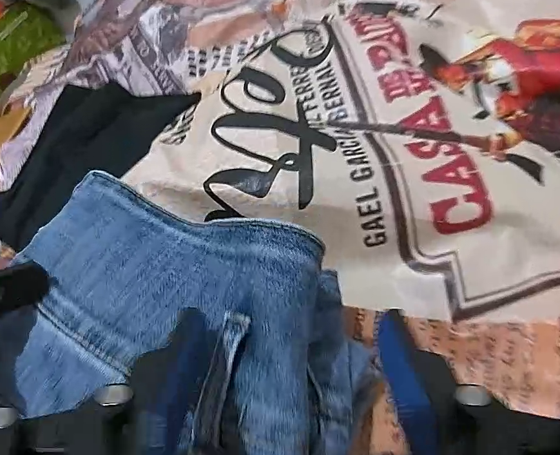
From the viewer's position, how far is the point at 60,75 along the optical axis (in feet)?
1.85

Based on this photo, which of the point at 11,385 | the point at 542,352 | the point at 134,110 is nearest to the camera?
the point at 11,385

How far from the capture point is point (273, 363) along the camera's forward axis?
0.12m

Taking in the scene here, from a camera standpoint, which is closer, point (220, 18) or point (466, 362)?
point (466, 362)

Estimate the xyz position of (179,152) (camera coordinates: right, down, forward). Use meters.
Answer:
(-0.069, -0.052, 0.264)

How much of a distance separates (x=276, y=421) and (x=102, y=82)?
0.56 meters

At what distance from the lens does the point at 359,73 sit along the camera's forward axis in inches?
10.31

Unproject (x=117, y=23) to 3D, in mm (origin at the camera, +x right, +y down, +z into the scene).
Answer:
(-256, -318, 525)

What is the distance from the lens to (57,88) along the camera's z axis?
20.93 inches

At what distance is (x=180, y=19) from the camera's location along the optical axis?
0.50 m

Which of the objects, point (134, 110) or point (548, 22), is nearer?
point (548, 22)

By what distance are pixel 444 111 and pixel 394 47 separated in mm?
67

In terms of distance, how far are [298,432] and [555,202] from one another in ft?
0.70

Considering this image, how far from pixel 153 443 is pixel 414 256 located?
18.7 centimetres

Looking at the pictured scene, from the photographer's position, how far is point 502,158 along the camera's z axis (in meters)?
0.22

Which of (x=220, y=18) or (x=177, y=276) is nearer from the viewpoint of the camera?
(x=177, y=276)

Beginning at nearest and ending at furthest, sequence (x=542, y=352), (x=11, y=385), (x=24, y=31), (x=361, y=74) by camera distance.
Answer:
(x=11, y=385) → (x=542, y=352) → (x=361, y=74) → (x=24, y=31)

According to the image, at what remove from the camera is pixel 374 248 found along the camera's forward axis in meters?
0.22

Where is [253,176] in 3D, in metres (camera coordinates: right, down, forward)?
(-0.016, -0.030, 0.231)

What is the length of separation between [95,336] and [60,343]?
0.74 inches

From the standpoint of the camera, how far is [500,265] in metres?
0.20

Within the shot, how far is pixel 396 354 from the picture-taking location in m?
0.10

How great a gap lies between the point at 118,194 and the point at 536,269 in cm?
23.2
